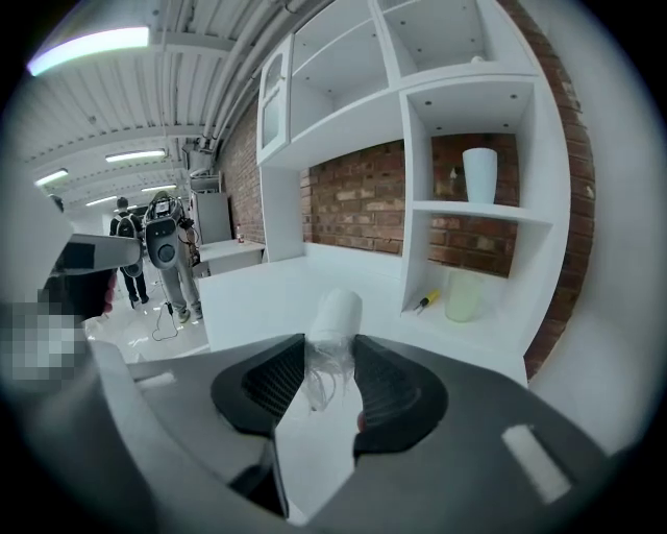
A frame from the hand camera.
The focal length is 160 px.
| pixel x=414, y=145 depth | 0.249 m |
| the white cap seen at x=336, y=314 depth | 0.114 m |
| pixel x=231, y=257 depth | 1.193 m |
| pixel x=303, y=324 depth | 0.333 m |
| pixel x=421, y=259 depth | 0.387 m |
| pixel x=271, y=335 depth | 0.298 m |
